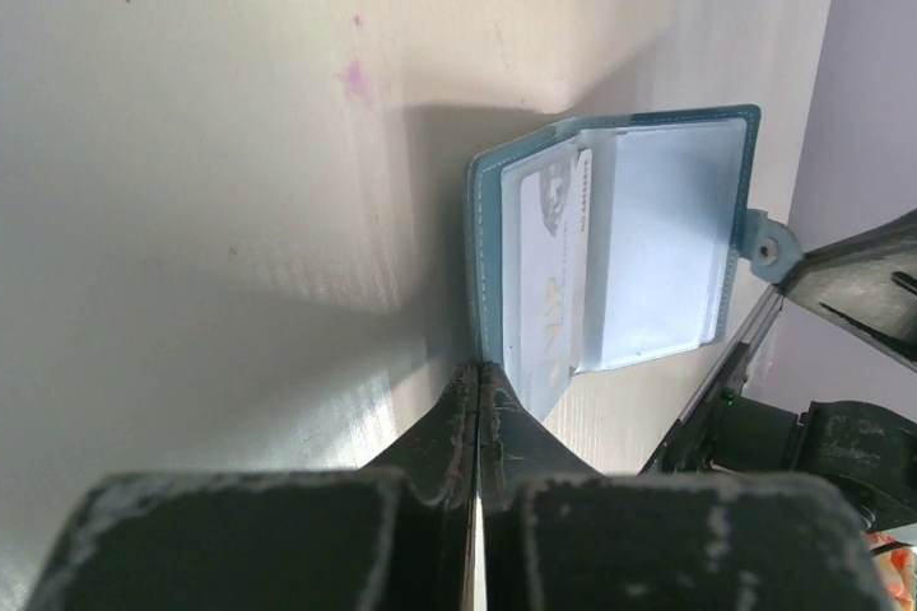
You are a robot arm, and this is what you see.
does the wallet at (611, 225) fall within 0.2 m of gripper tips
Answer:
Yes.
